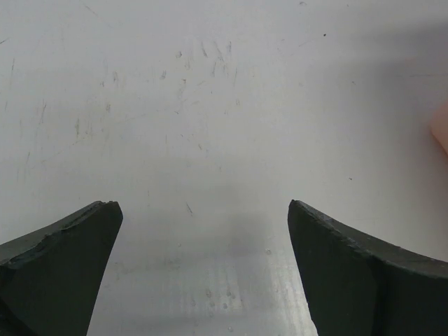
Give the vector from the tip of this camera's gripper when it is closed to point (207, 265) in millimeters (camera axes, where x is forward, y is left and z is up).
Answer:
(54, -1, -45)

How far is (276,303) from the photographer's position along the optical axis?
198mm

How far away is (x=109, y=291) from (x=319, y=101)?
0.21 metres

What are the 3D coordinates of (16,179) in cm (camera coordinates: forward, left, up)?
(21.3, 15.4, -0.9)

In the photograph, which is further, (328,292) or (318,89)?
(318,89)

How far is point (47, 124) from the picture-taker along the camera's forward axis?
0.23m

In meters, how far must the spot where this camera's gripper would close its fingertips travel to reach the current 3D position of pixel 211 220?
0.07

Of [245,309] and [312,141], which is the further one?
[312,141]

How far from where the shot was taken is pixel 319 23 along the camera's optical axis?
284 millimetres

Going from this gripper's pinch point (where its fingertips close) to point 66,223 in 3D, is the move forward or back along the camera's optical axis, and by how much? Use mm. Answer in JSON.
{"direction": "back", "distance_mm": 44}

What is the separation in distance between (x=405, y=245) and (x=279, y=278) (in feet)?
0.30

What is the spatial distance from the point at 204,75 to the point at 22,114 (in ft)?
0.50

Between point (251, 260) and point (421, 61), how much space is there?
230mm

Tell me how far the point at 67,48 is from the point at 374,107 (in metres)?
0.27

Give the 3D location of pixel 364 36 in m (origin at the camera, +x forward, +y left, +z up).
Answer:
(0.284, -0.127, 0.120)

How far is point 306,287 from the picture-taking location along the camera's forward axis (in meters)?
0.13

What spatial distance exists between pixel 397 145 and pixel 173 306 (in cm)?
20.5

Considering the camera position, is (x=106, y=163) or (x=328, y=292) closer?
(x=328, y=292)

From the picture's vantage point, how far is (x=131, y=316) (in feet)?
0.62

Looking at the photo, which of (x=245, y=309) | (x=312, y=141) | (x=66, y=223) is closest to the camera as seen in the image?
(x=66, y=223)

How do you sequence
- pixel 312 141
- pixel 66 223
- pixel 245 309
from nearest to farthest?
pixel 66 223, pixel 245 309, pixel 312 141

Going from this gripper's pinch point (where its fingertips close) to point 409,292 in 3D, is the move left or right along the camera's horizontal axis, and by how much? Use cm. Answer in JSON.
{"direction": "right", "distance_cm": 5.1}

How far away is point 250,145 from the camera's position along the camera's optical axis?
236mm

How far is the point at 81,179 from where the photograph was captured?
21.7 centimetres

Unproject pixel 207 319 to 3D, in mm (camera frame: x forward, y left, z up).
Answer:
(191, 11, -97)

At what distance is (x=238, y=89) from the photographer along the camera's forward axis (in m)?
0.25

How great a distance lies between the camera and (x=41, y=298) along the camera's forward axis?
0.08 meters
